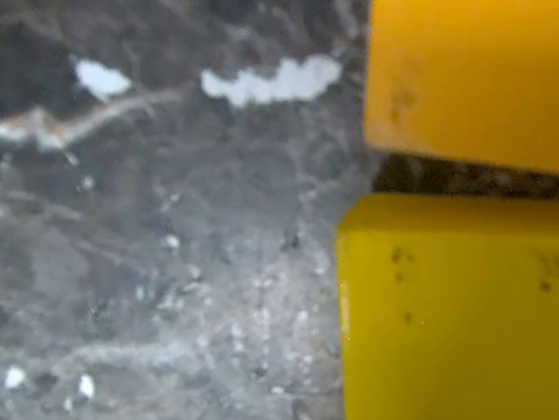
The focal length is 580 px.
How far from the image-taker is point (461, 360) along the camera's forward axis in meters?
0.064

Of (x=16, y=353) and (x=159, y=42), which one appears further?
(x=16, y=353)

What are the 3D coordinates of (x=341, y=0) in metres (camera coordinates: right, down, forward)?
(0.008, -0.023, 0.071)

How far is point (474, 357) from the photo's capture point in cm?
6.3

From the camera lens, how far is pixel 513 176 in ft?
0.228

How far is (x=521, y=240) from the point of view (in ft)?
0.188

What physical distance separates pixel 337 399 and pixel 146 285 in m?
0.032

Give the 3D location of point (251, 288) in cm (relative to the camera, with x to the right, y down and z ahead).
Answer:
(-0.3, 1.1, 8.8)

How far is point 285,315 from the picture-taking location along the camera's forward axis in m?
0.088

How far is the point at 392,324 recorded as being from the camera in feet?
0.215

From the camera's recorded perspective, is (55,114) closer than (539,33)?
No

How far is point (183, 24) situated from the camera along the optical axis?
0.260 ft

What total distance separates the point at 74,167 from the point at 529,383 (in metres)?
0.066

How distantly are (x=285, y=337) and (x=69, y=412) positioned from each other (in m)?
0.040

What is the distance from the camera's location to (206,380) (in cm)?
9.6

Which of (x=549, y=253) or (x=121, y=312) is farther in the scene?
(x=121, y=312)
